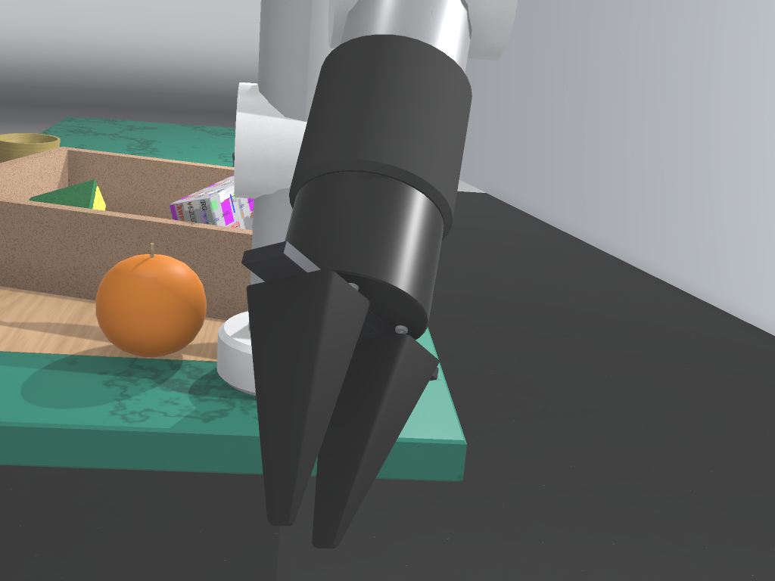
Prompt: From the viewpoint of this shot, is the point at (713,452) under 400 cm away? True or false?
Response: true

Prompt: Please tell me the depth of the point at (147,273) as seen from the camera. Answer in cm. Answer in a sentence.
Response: By my estimate, the point at (147,273) is 70.1 cm from the camera.

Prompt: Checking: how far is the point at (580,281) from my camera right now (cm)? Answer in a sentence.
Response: The photo places the point at (580,281) at a depth of 387.3 cm.

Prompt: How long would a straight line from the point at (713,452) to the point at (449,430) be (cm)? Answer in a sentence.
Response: Taking depth into account, the point at (713,452) and the point at (449,430) are 200.2 cm apart.

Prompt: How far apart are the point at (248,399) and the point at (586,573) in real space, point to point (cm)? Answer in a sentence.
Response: The Euclidean distance from the point at (248,399) to the point at (586,573) measures 140.5 cm.

